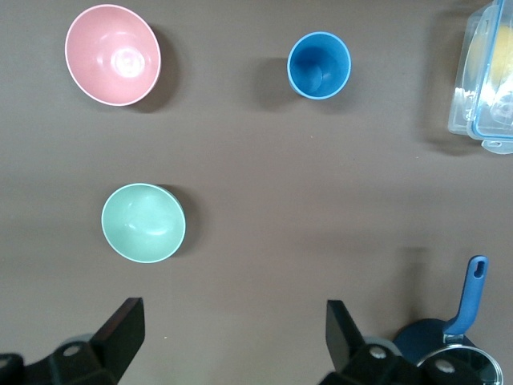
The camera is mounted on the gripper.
Measured across, the green bowl at 143,218 comes to 132 mm.
The camera is separated from the blue handle at 460,324 by 515 mm.
The Euclidean distance from the green bowl at 143,218 to the blue handle at 460,324 measures 570 mm.
